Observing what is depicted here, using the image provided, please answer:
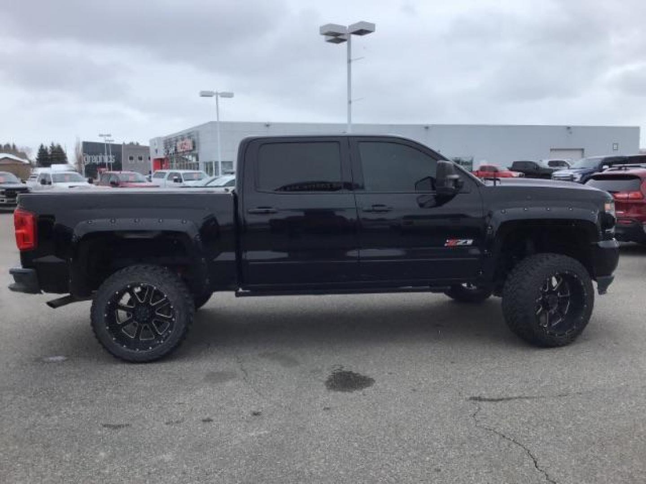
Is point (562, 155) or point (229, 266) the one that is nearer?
point (229, 266)

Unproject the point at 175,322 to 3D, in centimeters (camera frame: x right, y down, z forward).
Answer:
(-127, 70, 498)

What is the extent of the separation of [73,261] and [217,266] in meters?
1.22

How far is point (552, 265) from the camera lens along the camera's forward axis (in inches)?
208

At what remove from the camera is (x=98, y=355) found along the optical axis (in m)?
5.29

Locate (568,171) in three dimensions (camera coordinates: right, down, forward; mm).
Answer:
(9519, -2726, 22469)

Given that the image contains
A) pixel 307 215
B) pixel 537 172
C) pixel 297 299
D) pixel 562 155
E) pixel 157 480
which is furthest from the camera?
pixel 562 155

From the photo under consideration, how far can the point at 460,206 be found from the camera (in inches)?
207

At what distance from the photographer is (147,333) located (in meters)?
5.41

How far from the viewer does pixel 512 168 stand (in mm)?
35844

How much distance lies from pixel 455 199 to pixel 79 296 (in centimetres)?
350

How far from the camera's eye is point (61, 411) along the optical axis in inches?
159

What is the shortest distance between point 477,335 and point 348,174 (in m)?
2.11

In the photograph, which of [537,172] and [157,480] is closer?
[157,480]

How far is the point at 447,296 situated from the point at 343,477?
15.4 ft

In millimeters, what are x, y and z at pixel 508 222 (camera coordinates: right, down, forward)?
(1691, -177, 5262)

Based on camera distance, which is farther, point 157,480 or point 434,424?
point 434,424

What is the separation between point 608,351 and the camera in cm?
520

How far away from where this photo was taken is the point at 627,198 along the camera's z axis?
10234mm

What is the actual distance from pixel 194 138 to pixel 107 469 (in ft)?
165

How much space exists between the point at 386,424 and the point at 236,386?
4.31ft

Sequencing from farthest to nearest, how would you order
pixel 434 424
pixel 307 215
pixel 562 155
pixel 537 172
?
pixel 562 155, pixel 537 172, pixel 307 215, pixel 434 424

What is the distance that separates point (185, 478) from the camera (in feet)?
10.3
